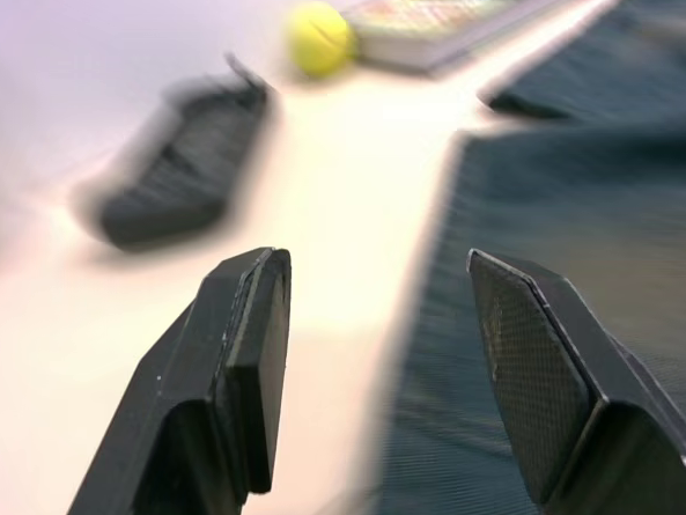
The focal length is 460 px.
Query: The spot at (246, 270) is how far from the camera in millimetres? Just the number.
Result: 76
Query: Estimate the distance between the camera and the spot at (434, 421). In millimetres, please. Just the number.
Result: 137
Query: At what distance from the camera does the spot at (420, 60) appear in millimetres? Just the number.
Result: 378
